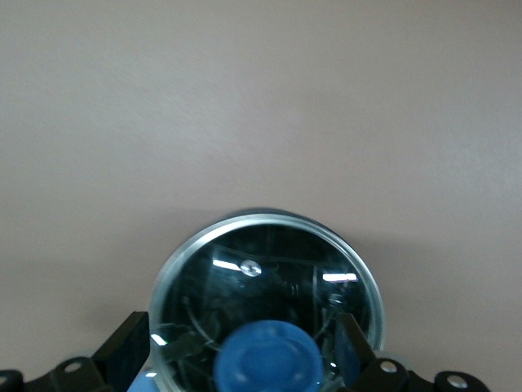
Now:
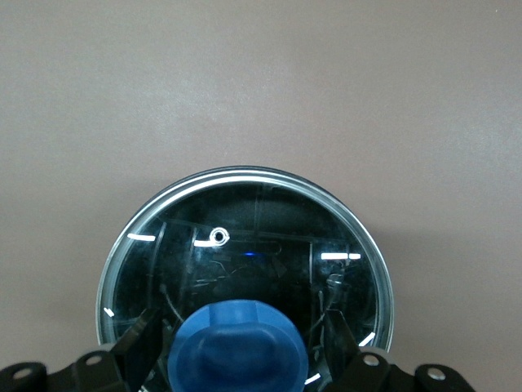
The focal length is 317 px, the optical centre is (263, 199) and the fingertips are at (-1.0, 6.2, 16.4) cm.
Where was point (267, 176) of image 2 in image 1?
[283, 219]
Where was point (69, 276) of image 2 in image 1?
[103, 289]
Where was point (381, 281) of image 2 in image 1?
[373, 299]
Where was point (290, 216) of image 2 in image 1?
[298, 245]
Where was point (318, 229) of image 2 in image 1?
[321, 256]
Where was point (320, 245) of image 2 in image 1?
[322, 268]
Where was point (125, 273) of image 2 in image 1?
[170, 294]
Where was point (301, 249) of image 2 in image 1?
[305, 270]
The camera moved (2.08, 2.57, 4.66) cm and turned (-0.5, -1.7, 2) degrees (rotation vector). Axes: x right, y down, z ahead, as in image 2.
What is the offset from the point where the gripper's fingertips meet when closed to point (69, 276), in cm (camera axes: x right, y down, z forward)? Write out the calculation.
Match in image 1: (103, 289)
Lens distortion: small
Corrected for the turn = (103, 289) rotated by (0.5, 1.7, -2) degrees = (118, 290)
Disparity in x = 118 - 69 = 49 px
Pixels from centre = 118 - 263 = -145 px
Depth = (focal length · move right - pixels from centre · move ahead) / disparity = (317 · 2.08 - (-145) · 4.66) / 49 = (659.36 - (-675.7)) / 49 = 1335.06 / 49 = 27.2 cm
Right of the camera ≈ -16.8 cm
Down from the camera ≈ 6.7 cm
From the fingertips = (right, down, depth) - fingertips = (-16.8, 6.7, 27.2) - (-1.0, 6.2, 16.4) = (-15.8, 0.5, 10.8) cm
Between the fingers? no
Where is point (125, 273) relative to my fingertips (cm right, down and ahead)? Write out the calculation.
Match in image 1: (170, 294)
Lens distortion: small
Corrected for the turn = (170, 294) rotated by (0.5, 1.7, -2) degrees = (184, 293)
Disparity in x = 184 - 125 = 59 px
Pixels from centre = 184 - 263 = -79 px
Depth = (focal length · move right - pixels from centre · move ahead) / disparity = (317 · 2.08 - (-79) · 4.66) / 59 = (659.36 - (-368.14)) / 59 = 1027.5 / 59 = 17.4 cm
Right of the camera = (x - centre x) · depth / focal length = (125 - 263) · 17.4 / 317 = -7.6 cm
Down from the camera = (y - centre y) · depth / focal length = (273 - 199) · 17.4 / 317 = 4.1 cm
From the fingertips = (right, down, depth) - fingertips = (-7.6, 4.1, 17.4) - (-1.0, 6.2, 16.4) = (-6.6, -2.1, 1.0) cm
Between the fingers? no
